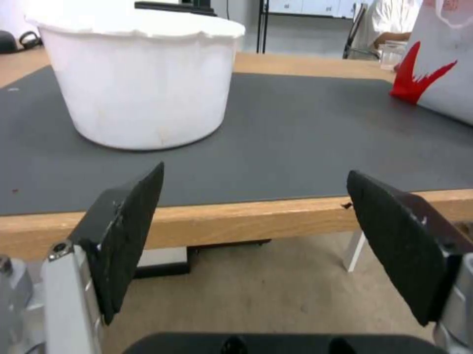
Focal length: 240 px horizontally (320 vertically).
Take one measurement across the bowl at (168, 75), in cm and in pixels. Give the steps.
True size: about 19.4 cm
Opposite edges: (54, 75), (231, 75)
Size in the image = 231 - 54 = 177 px
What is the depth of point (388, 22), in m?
1.966
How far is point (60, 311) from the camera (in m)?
0.061
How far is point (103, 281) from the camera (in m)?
0.078
